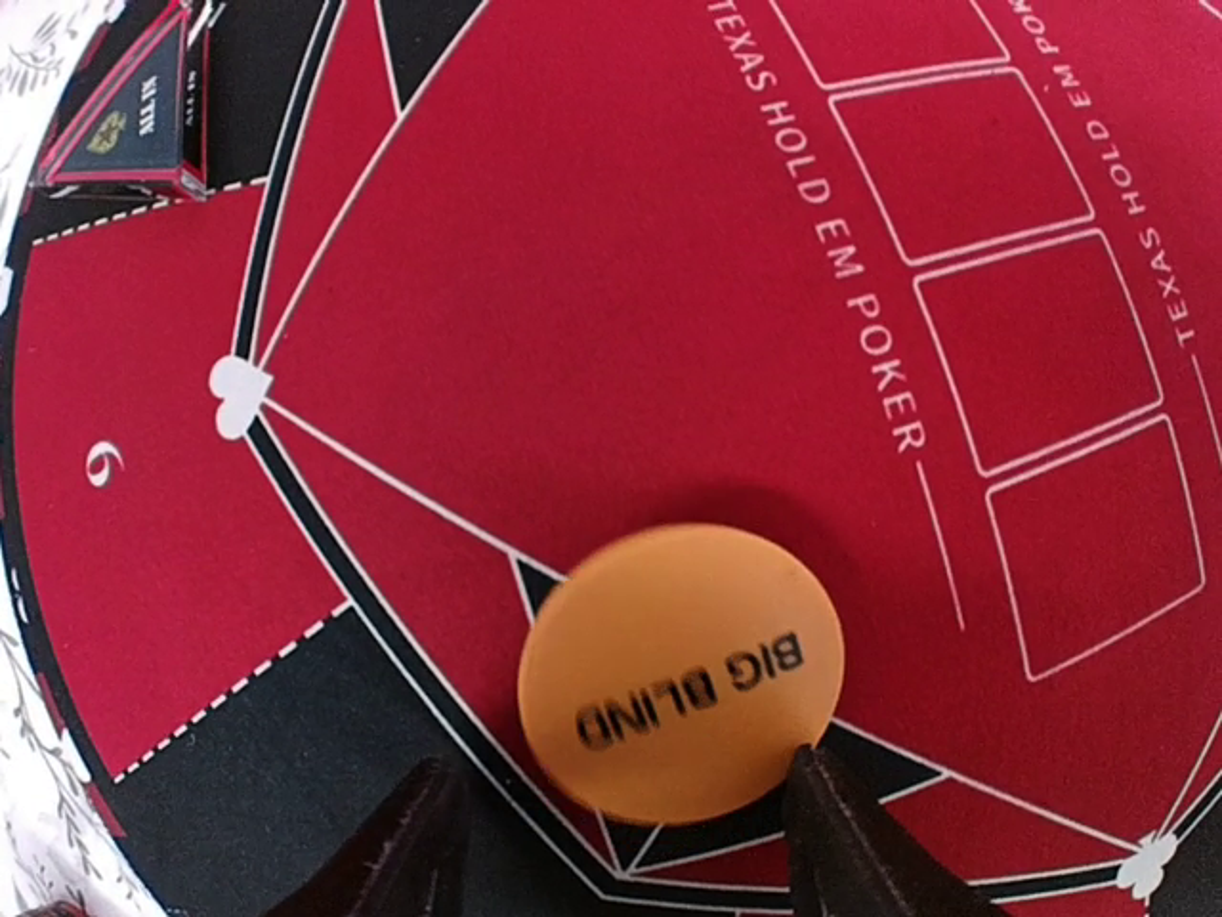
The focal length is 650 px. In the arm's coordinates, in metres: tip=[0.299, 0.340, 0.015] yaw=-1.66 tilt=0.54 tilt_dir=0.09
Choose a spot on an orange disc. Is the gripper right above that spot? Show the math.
Orange disc: pixel (684, 660)
Going straight down, the gripper lands at: (623, 788)
Gap right in the picture ≈ 0.009 m
Gap up in the picture ≈ 0.023 m
Picture right, in the arm's axes = (cos(yaw), sin(yaw)) = (cos(-1.66), sin(-1.66)) = (-0.089, -0.996)
Picture up, in the arm's axes = (-sin(yaw), cos(yaw)) = (0.996, -0.089)
Move = gap right * picture right + gap up * picture up = 0.009 * (-0.089, -0.996) + 0.023 * (0.996, -0.089) = (0.022, -0.011) m
New position = tip + move = (0.299, 0.340) + (0.022, -0.011) = (0.321, 0.329) m
Distance to move = sqrt(0.022^2 + (-0.011)^2) = 0.025 m
Lined up (within 0.02 m)? 0.025 >= 0.02, so no
